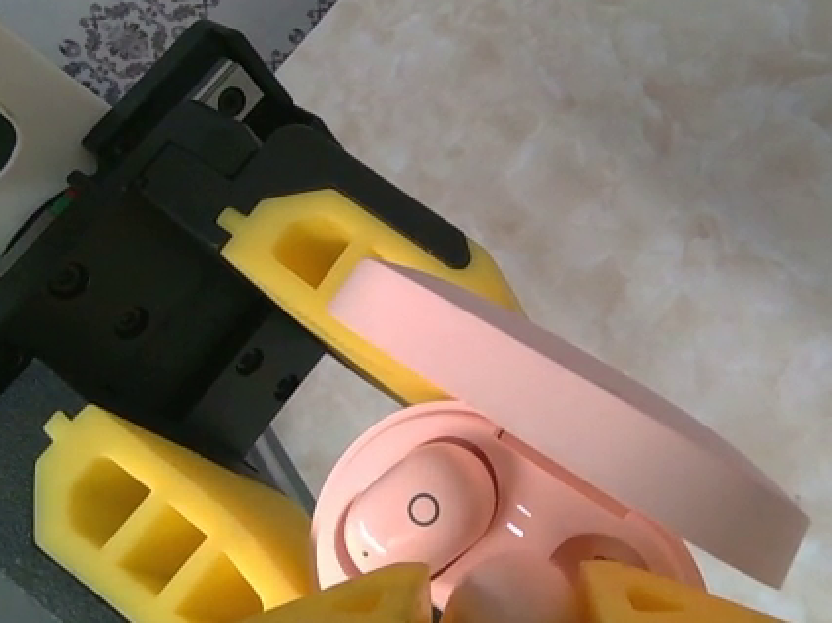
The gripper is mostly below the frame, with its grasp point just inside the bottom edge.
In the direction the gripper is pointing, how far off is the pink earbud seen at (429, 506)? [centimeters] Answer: 1.0 cm.
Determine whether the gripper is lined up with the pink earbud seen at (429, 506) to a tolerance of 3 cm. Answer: Yep.
